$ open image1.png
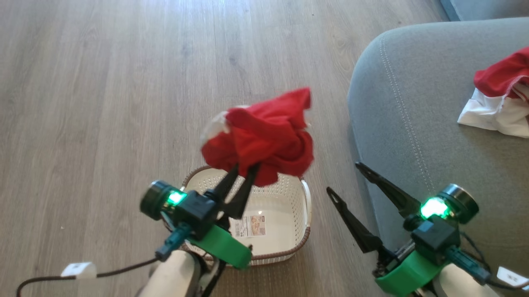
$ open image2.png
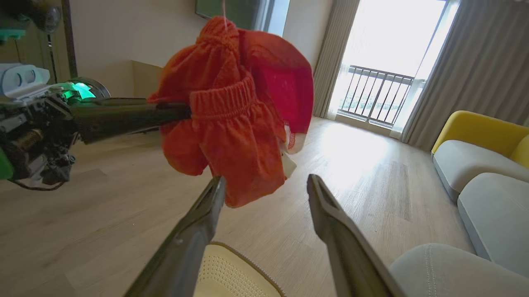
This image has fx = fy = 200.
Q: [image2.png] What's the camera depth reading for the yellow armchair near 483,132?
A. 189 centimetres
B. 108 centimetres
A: A
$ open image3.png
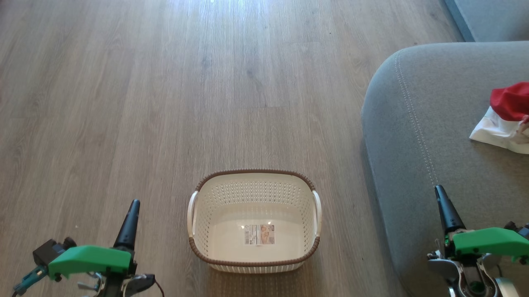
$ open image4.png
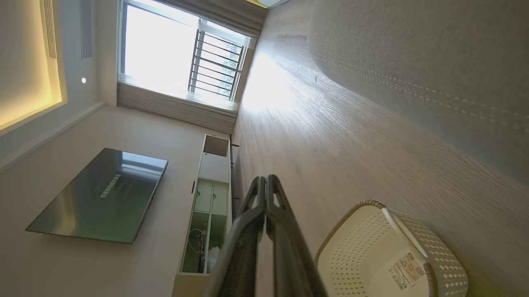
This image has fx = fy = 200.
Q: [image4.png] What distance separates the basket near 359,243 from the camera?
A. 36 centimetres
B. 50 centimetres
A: B
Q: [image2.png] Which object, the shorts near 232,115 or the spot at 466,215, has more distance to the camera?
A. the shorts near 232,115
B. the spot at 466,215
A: B
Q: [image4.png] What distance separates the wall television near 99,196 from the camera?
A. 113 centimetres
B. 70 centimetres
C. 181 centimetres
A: C
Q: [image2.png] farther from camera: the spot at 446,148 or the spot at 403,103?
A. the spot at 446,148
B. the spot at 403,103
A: B
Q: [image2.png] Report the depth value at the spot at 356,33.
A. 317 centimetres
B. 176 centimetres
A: A
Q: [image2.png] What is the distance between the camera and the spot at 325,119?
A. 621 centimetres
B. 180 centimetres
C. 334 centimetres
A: C
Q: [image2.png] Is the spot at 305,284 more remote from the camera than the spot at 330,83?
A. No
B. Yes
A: A
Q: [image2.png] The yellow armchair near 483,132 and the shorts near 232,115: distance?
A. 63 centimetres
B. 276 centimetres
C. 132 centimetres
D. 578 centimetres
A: B
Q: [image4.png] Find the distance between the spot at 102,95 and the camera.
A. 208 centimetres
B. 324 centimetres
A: B
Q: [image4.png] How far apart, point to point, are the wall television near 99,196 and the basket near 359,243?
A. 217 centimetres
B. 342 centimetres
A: A
